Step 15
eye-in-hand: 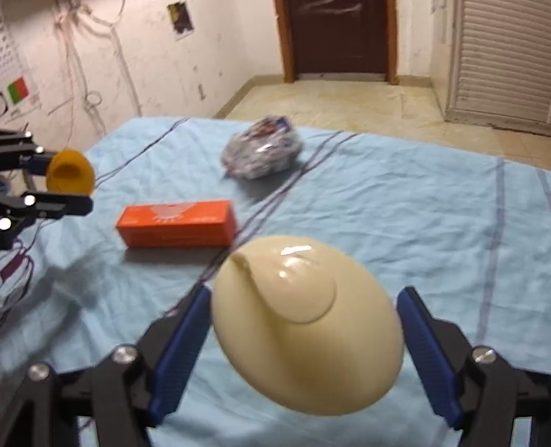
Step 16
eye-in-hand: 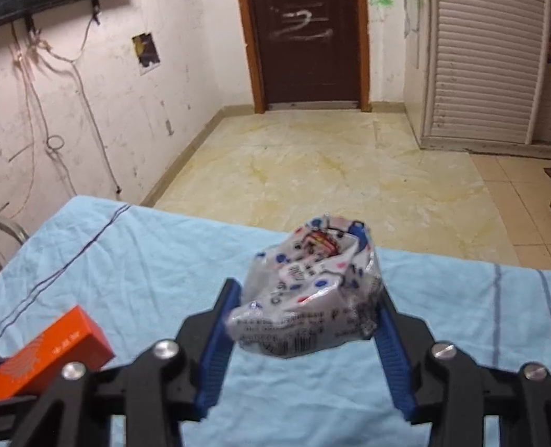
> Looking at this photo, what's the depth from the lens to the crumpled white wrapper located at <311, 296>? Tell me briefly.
That's 94 millimeters.
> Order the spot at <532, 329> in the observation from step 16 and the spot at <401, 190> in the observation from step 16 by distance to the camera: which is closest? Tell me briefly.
It's the spot at <532, 329> in the observation from step 16.
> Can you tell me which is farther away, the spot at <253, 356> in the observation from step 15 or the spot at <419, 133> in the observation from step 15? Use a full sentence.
The spot at <419, 133> in the observation from step 15 is further.
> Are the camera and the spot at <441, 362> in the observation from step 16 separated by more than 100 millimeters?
no
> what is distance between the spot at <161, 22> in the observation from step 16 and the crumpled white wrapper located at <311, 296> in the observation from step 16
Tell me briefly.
I'd say 2020 millimeters.
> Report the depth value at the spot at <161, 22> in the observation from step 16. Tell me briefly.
1553 millimeters, roughly.
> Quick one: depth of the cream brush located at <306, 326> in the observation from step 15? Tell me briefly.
It's about 93 millimeters away.
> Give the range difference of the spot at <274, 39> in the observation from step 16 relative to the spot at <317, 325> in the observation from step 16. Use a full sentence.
The spot at <274, 39> in the observation from step 16 is 2025 millimeters farther back.
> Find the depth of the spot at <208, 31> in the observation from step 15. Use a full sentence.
The spot at <208, 31> in the observation from step 15 sits about 1803 millimeters away.
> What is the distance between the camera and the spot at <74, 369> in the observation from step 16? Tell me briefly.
68 millimeters from the camera.
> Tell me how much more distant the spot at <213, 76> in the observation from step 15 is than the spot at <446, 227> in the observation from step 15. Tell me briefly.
1768 millimeters.
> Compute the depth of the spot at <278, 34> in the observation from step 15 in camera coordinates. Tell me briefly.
The depth is 2190 millimeters.
